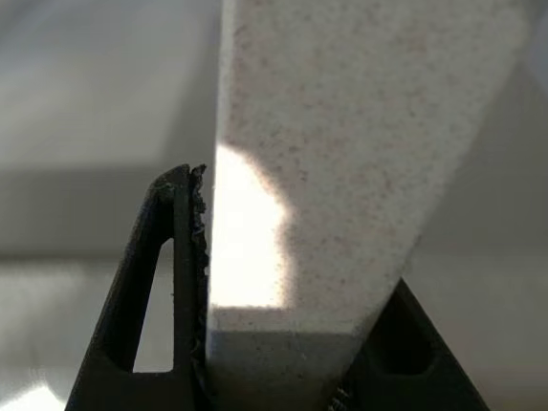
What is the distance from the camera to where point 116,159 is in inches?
10.06

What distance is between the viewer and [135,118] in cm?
28.9

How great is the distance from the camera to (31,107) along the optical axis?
311mm

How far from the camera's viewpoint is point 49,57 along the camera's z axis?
0.374 m

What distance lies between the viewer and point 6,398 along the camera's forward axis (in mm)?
144

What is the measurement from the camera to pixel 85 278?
6.31 inches

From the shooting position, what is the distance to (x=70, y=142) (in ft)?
0.893
